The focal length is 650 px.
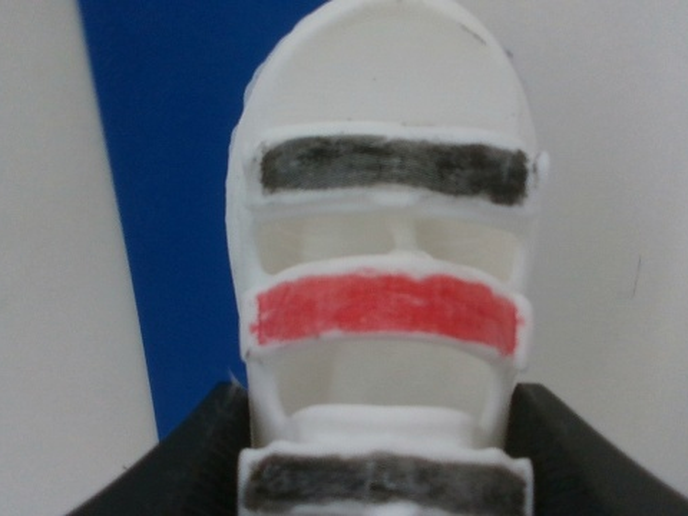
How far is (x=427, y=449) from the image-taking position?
8.5cm

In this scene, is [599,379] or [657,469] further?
[657,469]

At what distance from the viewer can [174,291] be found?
20.4cm

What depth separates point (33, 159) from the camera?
0.602ft

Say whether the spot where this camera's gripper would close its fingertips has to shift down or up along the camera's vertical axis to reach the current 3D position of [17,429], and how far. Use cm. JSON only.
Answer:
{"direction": "down", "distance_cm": 2.3}

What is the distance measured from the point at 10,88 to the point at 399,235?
0.138m

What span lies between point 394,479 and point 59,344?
154 millimetres

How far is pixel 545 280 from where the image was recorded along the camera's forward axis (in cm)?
23.5

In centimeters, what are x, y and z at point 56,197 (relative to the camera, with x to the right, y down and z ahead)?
(-8.4, -1.8, 18.8)

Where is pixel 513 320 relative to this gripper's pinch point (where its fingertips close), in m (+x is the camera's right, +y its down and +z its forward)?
(0.043, -0.015, 0.066)

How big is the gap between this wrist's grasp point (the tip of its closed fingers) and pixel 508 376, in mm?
29

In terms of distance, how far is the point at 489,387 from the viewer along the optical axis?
3.70 inches

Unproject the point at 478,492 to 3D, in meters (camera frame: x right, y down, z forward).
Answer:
(0.017, 0.030, 0.085)

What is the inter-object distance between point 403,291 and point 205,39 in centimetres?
12.5

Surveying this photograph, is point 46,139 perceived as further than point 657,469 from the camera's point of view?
No

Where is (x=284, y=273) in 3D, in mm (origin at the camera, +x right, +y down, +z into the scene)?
(-8, 2, 92)

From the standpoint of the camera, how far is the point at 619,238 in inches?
9.26

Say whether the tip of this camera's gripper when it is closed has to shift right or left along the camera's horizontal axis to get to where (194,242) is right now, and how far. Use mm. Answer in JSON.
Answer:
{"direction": "left", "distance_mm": 52}

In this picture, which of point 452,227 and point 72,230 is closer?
point 452,227

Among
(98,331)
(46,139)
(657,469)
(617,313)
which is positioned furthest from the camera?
(657,469)

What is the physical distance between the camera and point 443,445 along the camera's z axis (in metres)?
0.087

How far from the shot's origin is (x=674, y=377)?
0.261 metres

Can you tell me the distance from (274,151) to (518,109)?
0.123m

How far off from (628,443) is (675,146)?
121 mm

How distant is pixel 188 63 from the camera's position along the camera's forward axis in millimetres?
184

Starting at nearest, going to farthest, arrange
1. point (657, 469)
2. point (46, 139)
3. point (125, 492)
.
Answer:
point (125, 492), point (46, 139), point (657, 469)

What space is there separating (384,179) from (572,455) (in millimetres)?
47
